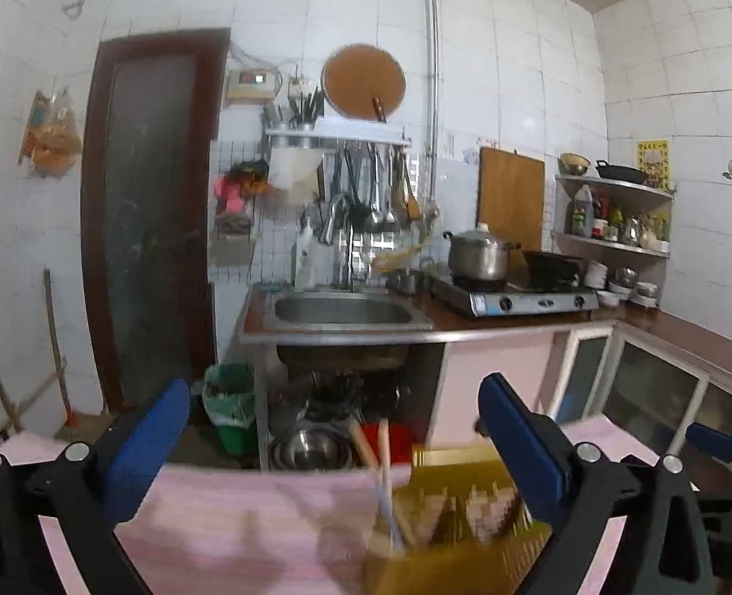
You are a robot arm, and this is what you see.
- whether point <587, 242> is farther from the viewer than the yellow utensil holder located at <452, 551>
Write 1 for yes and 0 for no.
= 1
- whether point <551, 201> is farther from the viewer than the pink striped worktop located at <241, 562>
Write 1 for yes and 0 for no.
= 1
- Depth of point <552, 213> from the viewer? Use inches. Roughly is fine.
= 69
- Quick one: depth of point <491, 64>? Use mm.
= 1458
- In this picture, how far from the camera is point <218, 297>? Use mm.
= 1434
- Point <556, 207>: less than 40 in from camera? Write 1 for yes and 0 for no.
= 0
